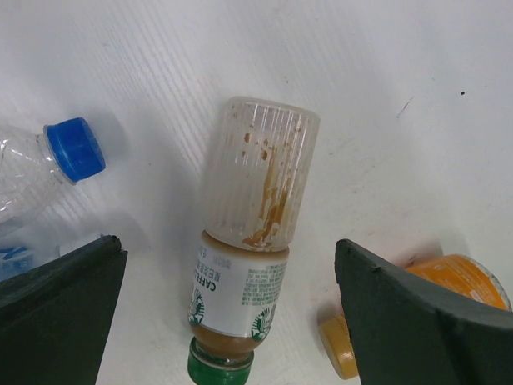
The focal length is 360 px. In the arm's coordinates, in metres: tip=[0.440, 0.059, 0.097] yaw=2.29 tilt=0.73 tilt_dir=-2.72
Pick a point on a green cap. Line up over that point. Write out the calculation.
Green cap: at (220, 376)
Where the gripper would land: (198, 204)
Gap right in the picture ≈ 0.006 m
Gap up in the picture ≈ -0.095 m
Picture right, in the arm's axes = (cos(yaw), sin(yaw)) = (cos(2.29), sin(2.29)) = (-0.659, 0.752)
Picture up, in the arm's axes = (-sin(yaw), cos(yaw)) = (-0.752, -0.659)
Move = gap right × picture right + gap up × picture up = 0.006 × (-0.659, 0.752) + (-0.095) × (-0.752, -0.659) = (0.067, 0.067) m
Goal = tip + move = (0.440, 0.059) + (0.067, 0.067) = (0.507, 0.126) m
Distance to move = √(0.067² + 0.067²) = 0.095 m
Lined up already (within 0.02 m)? 0.095 ≥ 0.02, so no
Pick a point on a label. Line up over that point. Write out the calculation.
Label: at (237, 282)
Where the gripper would land: (198, 204)
Gap right in the picture ≈ 0.013 m
Gap up in the picture ≈ -0.032 m
Picture right, in the arm's axes = (cos(yaw), sin(yaw)) = (cos(2.29), sin(2.29)) = (-0.659, 0.752)
Picture up, in the arm's axes = (-sin(yaw), cos(yaw)) = (-0.752, -0.659)
Move = gap right × picture right + gap up × picture up = 0.013 × (-0.659, 0.752) + (-0.032) × (-0.752, -0.659) = (0.015, 0.031) m
Goal = tip + move = (0.440, 0.059) + (0.015, 0.031) = (0.455, 0.090) m
Distance to move = √(0.015² + 0.031²) = 0.034 m
Lined up already (within 0.02 m)? 0.034 ≥ 0.02, so no
